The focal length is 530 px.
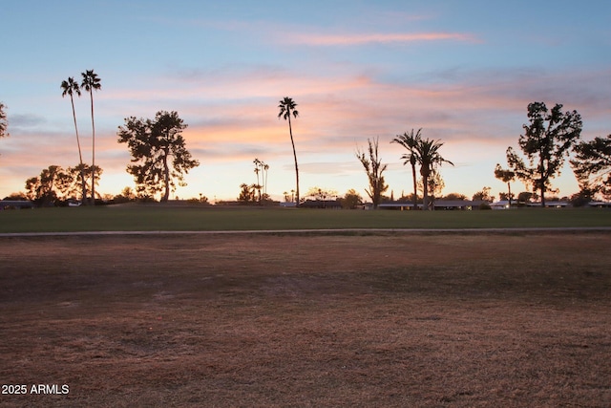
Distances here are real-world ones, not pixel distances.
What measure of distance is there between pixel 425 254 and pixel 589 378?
43.8 feet

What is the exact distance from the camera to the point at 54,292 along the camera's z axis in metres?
12.7

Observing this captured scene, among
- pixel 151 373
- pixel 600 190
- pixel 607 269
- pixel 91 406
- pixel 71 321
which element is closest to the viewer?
pixel 91 406

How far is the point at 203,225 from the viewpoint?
108 ft

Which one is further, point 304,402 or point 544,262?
point 544,262

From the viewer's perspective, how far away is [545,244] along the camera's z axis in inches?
923

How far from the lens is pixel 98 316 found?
996 centimetres

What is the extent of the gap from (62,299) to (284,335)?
6.20 metres

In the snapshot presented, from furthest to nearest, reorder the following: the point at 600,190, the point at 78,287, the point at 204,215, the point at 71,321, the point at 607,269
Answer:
the point at 600,190 → the point at 204,215 → the point at 607,269 → the point at 78,287 → the point at 71,321

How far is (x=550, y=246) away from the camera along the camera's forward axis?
73.3ft

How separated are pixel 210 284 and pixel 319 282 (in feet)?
9.22

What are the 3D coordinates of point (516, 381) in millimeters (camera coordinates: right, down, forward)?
(2453, 2069, 6195)

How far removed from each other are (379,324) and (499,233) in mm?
20586

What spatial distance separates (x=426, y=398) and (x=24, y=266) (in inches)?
551

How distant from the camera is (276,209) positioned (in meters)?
66.2

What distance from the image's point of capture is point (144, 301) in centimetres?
1159

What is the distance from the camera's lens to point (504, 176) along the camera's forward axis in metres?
78.4

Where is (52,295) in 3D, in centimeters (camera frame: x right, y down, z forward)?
(-591, 214, 1240)

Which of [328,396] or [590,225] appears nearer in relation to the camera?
[328,396]

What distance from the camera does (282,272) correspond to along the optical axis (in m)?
15.1

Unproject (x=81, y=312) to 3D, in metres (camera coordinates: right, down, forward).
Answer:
(-4.38, 2.13, 10.39)

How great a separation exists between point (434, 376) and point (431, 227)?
24.8m
